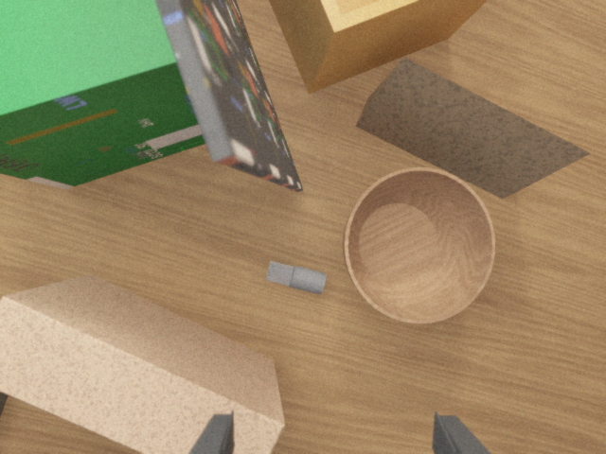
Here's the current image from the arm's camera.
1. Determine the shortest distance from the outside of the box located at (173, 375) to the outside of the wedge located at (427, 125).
0.155 meters
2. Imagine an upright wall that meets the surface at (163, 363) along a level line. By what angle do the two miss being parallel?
1°
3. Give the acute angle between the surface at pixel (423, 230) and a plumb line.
90°
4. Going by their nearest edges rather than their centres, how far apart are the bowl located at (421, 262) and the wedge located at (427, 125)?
0.026 meters
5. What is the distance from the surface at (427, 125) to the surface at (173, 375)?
0.190 meters
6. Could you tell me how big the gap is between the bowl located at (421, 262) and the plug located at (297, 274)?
0.017 meters
